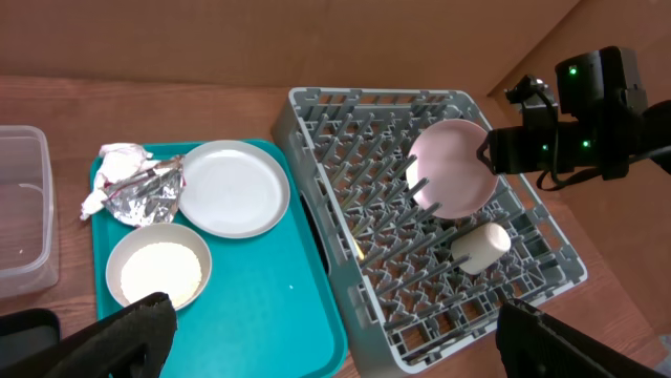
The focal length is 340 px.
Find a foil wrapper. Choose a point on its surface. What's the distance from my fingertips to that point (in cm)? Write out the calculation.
Where the fingertips would meet: at (332, 310), depth ≈ 9.5 cm
Foil wrapper: at (143, 197), depth ≈ 47.6 cm
Ahead = object depth − fingertip depth = 47.6 − 9.5 = 38.1 cm
Right of the fingertips ≈ -27.0 cm
Down from the fingertips ≈ -2.3 cm
Distance = √(ahead² + right² + down²) = √(38.1² + (-27.0)² + (-2.3)²) = 46.8 cm
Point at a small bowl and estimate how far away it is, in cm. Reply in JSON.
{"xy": [161, 232], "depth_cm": 46.3}
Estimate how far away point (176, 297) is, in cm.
44.7
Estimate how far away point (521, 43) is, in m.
0.898
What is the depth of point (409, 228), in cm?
67.0
